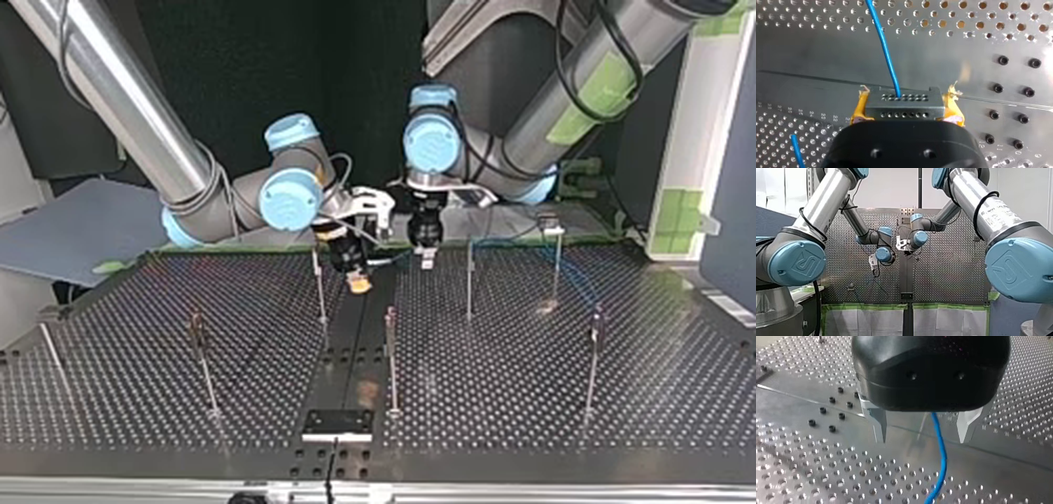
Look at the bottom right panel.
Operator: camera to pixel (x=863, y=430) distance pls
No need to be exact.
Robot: Around 0.32 m.
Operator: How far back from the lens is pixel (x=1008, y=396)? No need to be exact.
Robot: 0.45 m or so.
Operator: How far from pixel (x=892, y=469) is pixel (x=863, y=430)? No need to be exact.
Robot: Somewhere around 0.08 m.
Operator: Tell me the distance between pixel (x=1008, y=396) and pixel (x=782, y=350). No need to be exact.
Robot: That's roughly 0.48 m.
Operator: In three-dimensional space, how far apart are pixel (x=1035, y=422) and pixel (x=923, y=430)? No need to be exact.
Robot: Approximately 0.23 m.
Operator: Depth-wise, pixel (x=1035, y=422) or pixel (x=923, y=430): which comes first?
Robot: Pixel (x=923, y=430) sits closer.
